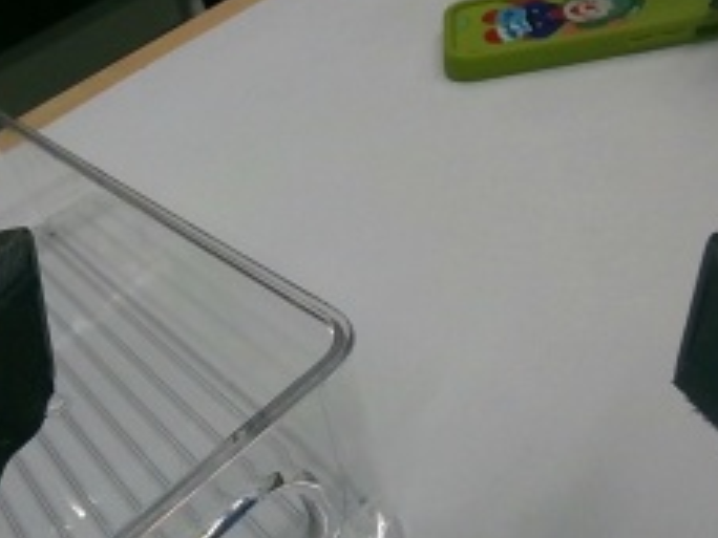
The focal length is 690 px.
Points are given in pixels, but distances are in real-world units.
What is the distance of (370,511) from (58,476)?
101mm

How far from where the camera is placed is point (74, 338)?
0.257m

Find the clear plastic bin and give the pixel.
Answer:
[108,382]

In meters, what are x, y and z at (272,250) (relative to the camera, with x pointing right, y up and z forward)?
(-0.035, 0.008, 0.275)

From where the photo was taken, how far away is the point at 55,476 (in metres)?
0.206

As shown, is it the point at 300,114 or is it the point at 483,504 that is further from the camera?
the point at 300,114

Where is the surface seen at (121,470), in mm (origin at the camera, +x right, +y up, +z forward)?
(-73, -62, 204)

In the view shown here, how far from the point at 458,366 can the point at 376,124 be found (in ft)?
0.536

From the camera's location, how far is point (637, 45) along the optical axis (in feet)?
1.080

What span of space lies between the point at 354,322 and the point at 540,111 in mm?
143

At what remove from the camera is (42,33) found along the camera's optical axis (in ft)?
5.500

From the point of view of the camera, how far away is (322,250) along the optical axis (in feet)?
0.880

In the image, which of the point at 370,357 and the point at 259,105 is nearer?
the point at 370,357

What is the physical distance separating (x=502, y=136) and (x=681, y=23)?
105 millimetres

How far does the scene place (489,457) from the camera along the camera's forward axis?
0.183 meters

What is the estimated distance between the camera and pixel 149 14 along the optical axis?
5.917 ft

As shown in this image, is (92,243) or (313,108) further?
(313,108)

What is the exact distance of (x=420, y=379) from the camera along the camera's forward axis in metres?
0.209
